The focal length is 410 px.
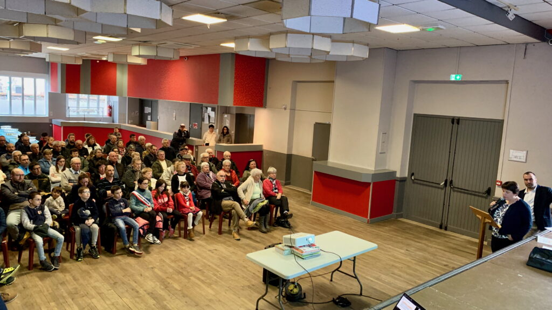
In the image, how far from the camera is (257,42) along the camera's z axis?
23.9 feet

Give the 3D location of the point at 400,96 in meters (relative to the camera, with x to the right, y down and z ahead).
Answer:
(2.64, -1.24, 8.70)

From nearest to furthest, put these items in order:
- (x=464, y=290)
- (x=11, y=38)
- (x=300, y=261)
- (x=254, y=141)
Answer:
(x=464, y=290)
(x=300, y=261)
(x=11, y=38)
(x=254, y=141)

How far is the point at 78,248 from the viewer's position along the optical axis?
5.72m

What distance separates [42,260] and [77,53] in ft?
34.4

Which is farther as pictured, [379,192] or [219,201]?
[379,192]

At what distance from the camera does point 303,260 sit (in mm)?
4355

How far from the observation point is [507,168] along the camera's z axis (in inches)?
281

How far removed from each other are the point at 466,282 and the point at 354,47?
441 centimetres

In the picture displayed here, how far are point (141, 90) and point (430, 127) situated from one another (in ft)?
34.6

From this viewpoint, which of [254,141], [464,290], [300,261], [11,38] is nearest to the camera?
[464,290]

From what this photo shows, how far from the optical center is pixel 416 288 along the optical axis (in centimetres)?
365

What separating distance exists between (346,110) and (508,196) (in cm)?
466

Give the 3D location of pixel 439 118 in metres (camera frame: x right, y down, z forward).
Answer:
(3.28, -0.74, 8.29)

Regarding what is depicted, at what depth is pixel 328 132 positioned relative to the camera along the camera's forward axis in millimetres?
10438

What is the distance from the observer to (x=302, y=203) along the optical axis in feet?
32.4

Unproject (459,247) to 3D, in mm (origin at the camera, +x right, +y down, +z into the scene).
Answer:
(3267, 1655, 7324)

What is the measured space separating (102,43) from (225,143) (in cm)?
414

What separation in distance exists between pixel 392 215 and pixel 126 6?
6862mm

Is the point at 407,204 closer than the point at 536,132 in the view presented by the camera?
No

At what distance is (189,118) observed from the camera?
46.0 ft

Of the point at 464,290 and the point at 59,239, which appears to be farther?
the point at 59,239

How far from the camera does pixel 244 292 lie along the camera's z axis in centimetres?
510
